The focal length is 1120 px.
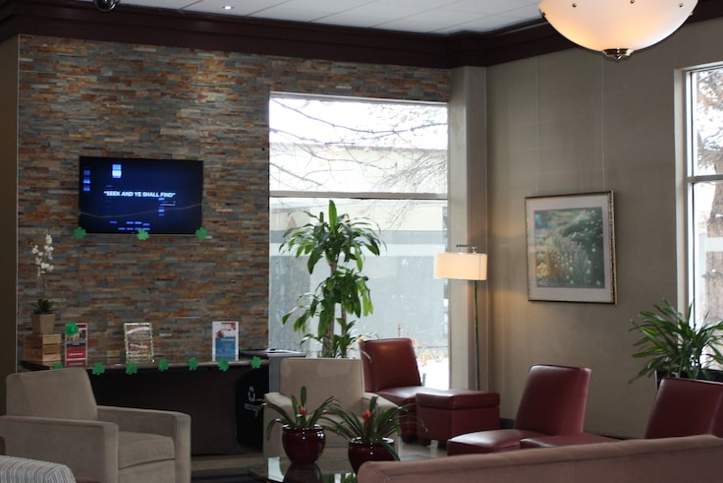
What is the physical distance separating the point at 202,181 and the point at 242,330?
1255 mm

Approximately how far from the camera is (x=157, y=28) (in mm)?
8867

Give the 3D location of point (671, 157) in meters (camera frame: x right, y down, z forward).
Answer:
(2.34, -0.63, 8.50)

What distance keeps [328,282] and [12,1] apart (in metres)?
3.37

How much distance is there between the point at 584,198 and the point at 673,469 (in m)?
5.38

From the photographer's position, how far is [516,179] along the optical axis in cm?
1002

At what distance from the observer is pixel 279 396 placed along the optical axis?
778cm

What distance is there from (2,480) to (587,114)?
671cm

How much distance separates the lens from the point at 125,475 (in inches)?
257

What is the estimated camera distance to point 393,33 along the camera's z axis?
997cm

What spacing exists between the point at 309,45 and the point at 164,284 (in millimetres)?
2440

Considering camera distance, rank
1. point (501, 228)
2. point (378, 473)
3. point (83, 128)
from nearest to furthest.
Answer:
point (378, 473) < point (83, 128) < point (501, 228)

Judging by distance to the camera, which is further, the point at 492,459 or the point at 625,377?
the point at 625,377

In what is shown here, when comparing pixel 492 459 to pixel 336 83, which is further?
pixel 336 83

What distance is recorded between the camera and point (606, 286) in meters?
9.03

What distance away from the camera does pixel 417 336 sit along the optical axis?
10405mm

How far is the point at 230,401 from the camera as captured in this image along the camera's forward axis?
8667 mm

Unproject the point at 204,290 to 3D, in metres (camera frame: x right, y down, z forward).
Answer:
(-1.26, 0.40, 9.03)

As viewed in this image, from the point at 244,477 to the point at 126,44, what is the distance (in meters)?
3.47

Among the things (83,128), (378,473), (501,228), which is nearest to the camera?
(378,473)

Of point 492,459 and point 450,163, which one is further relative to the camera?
point 450,163

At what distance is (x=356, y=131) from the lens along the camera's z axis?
10.1 metres

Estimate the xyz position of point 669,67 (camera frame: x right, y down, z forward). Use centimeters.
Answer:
(234, -132, 852)
